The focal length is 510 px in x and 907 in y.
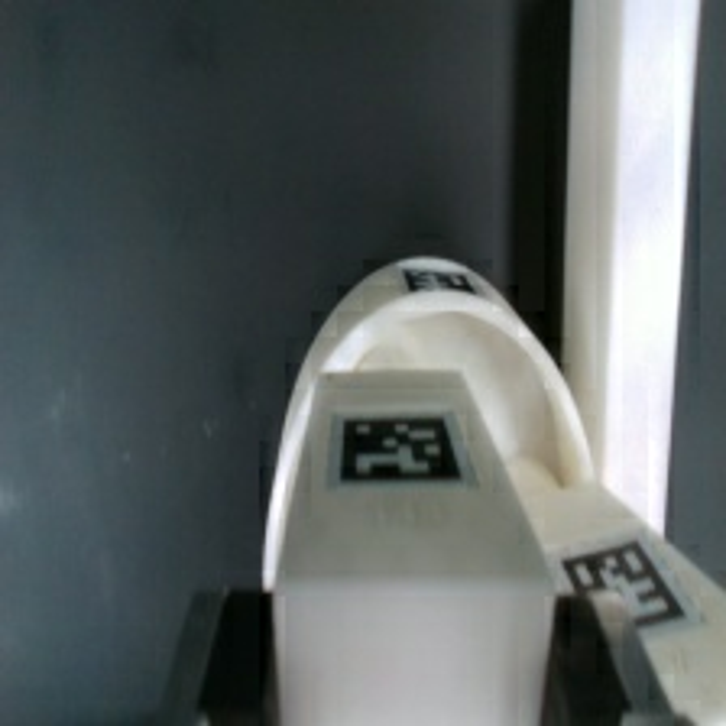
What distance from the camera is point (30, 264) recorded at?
0.530ft

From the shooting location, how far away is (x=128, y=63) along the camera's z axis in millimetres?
154

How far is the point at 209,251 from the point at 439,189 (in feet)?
0.246

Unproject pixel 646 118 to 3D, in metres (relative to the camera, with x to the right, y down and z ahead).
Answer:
(0.074, -0.035, 0.136)

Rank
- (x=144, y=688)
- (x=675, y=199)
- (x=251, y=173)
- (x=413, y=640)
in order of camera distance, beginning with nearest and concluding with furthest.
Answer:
(x=413, y=640) → (x=675, y=199) → (x=251, y=173) → (x=144, y=688)

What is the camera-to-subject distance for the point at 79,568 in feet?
0.587

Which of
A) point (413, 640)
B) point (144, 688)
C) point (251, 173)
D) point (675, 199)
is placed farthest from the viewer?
point (144, 688)

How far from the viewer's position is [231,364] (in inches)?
6.73

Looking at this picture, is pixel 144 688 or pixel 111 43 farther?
pixel 144 688

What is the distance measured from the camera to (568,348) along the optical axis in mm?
167

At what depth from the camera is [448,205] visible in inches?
6.58

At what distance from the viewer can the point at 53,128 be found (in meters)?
0.156

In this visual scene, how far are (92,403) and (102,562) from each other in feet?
0.108

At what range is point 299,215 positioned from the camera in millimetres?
165

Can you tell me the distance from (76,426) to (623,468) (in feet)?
0.570

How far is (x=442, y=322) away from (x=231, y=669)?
9.5 cm

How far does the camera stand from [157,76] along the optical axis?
155 millimetres

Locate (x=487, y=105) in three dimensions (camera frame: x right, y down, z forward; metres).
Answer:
(0.038, -0.045, 0.163)

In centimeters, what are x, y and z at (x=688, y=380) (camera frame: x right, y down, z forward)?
(11.4, 0.5, 18.3)

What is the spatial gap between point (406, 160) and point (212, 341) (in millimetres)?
72

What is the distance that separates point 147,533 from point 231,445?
35 millimetres

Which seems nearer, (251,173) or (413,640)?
(413,640)

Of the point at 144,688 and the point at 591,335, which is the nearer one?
the point at 591,335
